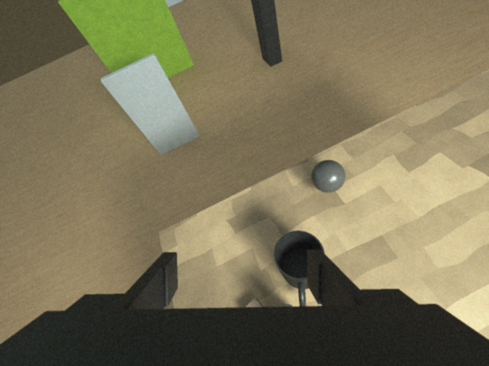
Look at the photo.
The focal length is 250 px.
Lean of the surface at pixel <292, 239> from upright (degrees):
1°
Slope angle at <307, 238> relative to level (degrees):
89°
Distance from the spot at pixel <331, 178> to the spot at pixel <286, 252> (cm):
18.1 cm
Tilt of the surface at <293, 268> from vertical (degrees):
90°
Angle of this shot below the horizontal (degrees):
54°
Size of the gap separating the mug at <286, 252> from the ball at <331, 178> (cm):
12.6 cm
